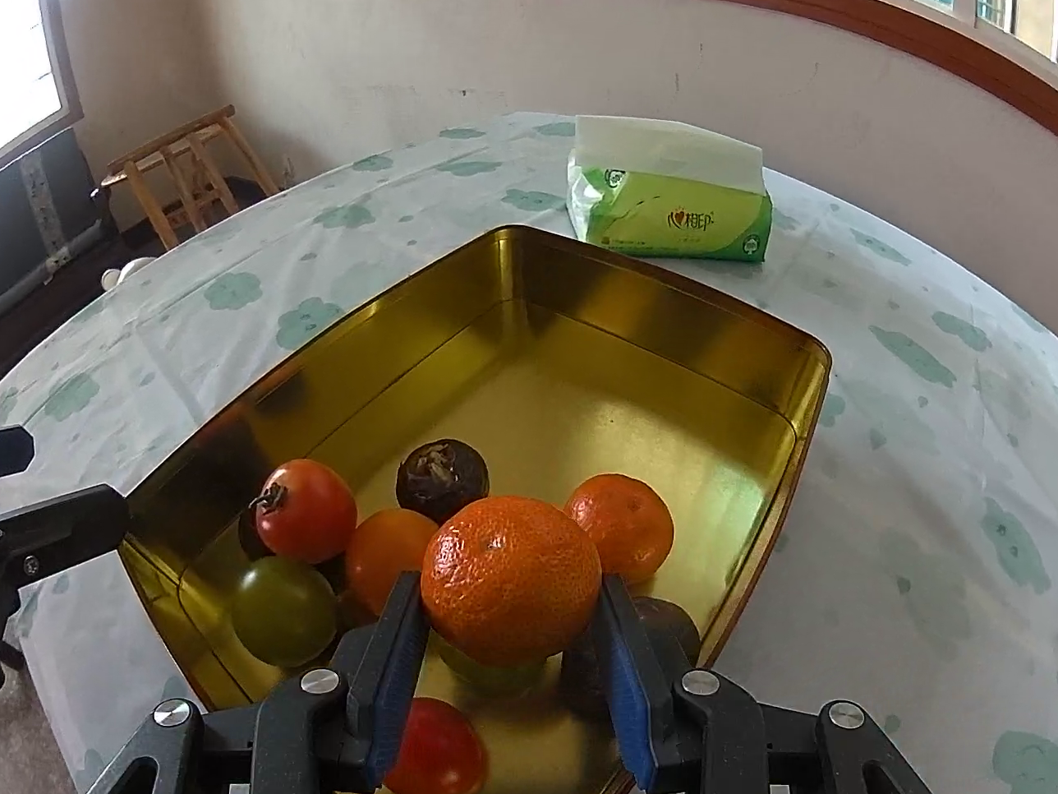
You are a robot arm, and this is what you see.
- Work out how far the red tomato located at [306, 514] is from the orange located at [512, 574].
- Roughly 7.4 centimeters.
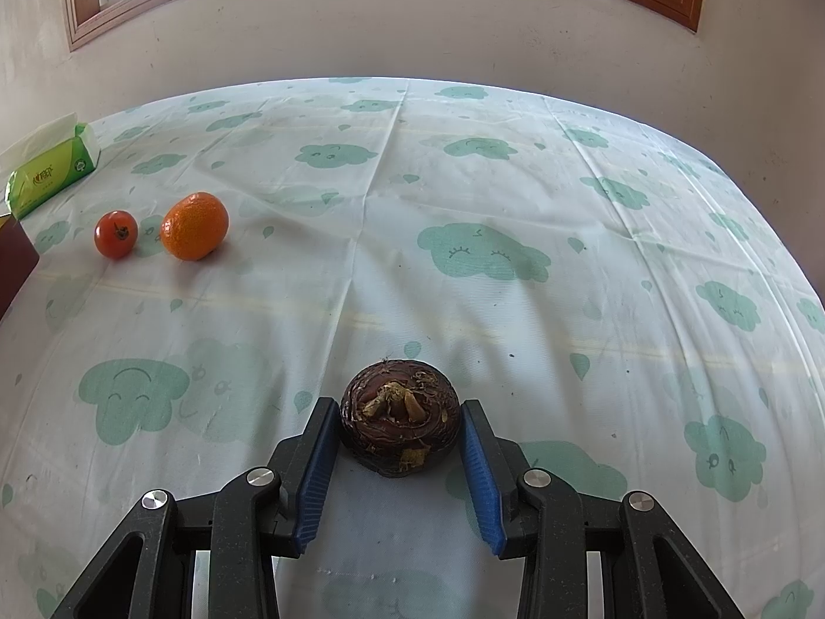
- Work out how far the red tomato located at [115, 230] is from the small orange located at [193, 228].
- Roughly 7.0 centimeters.
